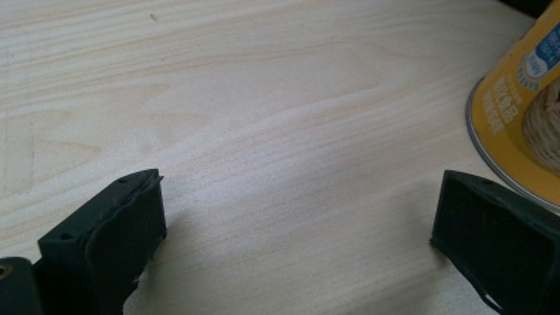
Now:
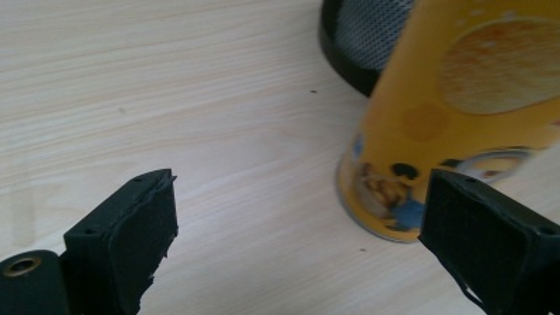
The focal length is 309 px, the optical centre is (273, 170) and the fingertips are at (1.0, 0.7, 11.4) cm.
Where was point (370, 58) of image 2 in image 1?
out of view
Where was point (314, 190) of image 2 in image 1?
[435, 132]
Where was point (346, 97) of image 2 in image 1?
[472, 3]
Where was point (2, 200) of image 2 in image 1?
out of view
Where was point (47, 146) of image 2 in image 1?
[55, 61]
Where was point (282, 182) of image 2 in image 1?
[387, 117]
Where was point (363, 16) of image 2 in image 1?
out of view
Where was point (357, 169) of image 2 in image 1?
[534, 96]
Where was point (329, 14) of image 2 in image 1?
out of view
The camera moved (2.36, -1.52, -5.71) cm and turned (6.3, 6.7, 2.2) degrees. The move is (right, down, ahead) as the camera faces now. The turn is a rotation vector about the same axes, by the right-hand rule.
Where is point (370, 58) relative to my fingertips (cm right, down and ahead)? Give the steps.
Match in image 1: out of view, so can't triangulate
Depth by eye ~ 21.6 cm
Right of the camera = (x - centre x) * depth / focal length = (370 - 273) * 21.6 / 309 = 6.8 cm
Down from the camera = (y - centre y) * depth / focal length = (58 - 170) * 21.6 / 309 = -7.8 cm
Offset = (right, down, depth) - fingertips = (6.8, -7.8, 21.6) - (1.0, 0.7, 11.4) = (5.8, -8.5, 10.2) cm
Is that point where the fingertips would close? no
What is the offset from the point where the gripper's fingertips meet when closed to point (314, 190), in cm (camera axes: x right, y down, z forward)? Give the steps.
Match in image 1: (435, 132)
Lens distortion: small
Corrected for the turn = (435, 132) rotated by (-6.3, -6.7, -2.2) degrees = (389, 162)
Parallax in x = 389 - 314 = 75 px
Pixels from centre = 389 - 273 = 116 px
Depth = (focal length * move right - pixels from centre * move ahead) / parallax = (309 * 2.36 - 116 * (-5.71)) / 75 = (729.24 - (-662.36)) / 75 = 1391.6 / 75 = 18.6 cm
Right of the camera = (x - centre x) * depth / focal length = (314 - 273) * 18.6 / 309 = 2.5 cm
Down from the camera = (y - centre y) * depth / focal length = (190 - 170) * 18.6 / 309 = 1.2 cm
Offset = (right, down, depth) - fingertips = (2.5, 1.2, 18.6) - (1.0, 0.7, 11.4) = (1.5, 0.5, 7.2) cm
Is that point where the fingertips would close? no
